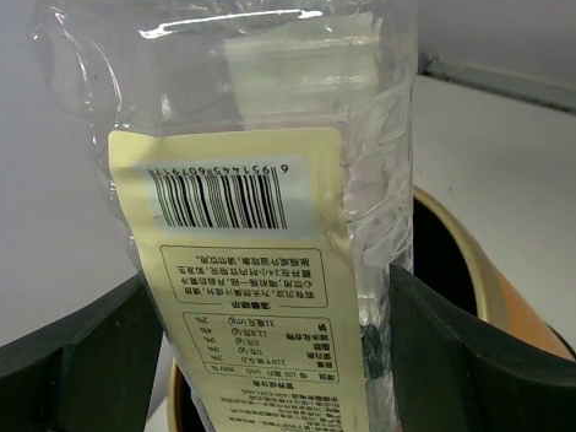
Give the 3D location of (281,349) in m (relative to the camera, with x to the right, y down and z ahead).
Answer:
(-0.002, 0.037, 0.135)

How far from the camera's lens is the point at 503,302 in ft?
0.767

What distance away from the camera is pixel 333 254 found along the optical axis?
4.68 inches

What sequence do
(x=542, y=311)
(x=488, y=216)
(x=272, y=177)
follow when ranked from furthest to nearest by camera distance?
(x=488, y=216) → (x=542, y=311) → (x=272, y=177)

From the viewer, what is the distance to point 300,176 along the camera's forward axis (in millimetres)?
111

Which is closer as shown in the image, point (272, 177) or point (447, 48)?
point (272, 177)

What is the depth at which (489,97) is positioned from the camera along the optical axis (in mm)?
615

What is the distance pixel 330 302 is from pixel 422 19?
0.613m

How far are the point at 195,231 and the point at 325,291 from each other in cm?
3.6

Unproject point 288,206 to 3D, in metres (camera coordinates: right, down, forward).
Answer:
(0.000, -0.002, 0.114)

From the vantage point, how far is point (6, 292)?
1.862 feet

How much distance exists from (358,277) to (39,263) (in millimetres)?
550

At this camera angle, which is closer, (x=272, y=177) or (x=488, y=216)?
(x=272, y=177)

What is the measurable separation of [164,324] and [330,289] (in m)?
0.041

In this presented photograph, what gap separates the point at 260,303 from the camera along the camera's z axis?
129 millimetres

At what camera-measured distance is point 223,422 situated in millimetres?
156

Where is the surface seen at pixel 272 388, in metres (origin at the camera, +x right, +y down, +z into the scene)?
(-0.005, 0.051, 0.144)

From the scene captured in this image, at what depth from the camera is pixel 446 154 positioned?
0.612 m

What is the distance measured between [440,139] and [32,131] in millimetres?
485

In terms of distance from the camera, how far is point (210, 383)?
0.147m

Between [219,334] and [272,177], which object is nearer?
[272,177]

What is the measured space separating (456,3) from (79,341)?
0.600 metres

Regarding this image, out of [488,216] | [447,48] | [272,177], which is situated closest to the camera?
[272,177]
